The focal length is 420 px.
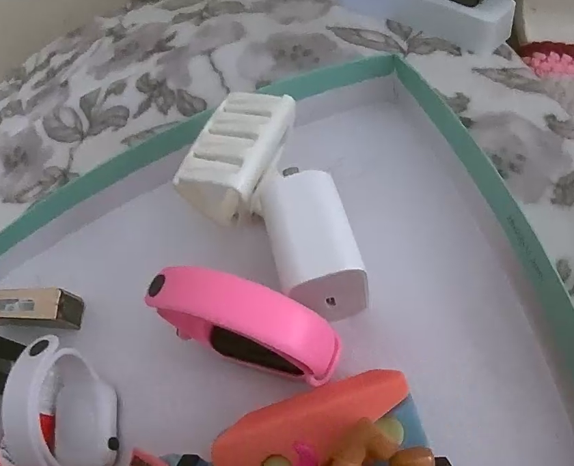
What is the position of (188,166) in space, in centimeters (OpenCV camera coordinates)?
(-3.6, -2.6, 15.4)

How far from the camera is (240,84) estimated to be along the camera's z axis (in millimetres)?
250

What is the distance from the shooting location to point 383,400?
12.0 centimetres

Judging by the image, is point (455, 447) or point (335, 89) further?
point (335, 89)

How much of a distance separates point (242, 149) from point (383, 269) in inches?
2.85

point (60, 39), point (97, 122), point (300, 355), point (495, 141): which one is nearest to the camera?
point (300, 355)

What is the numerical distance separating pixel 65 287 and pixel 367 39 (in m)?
0.229

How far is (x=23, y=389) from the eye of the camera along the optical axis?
12.5 centimetres

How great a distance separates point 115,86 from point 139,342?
19.1 cm

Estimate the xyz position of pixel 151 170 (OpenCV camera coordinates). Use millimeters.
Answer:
(-69, -35, 209)

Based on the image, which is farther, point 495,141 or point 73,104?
point 73,104

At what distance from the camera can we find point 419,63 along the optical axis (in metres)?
0.232

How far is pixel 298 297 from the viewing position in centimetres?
13.1

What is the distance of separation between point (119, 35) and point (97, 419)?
33.1cm

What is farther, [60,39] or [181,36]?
[60,39]

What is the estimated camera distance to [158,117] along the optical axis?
0.833ft

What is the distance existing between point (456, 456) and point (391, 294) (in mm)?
67

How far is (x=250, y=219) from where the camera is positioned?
192 mm

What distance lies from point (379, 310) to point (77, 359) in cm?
12.5

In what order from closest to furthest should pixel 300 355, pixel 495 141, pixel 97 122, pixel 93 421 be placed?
pixel 300 355 < pixel 93 421 < pixel 495 141 < pixel 97 122

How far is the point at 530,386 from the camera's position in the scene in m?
0.130

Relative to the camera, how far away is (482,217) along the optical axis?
16.3 centimetres

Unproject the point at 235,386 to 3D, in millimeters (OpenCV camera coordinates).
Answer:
(-21, 59, 155)
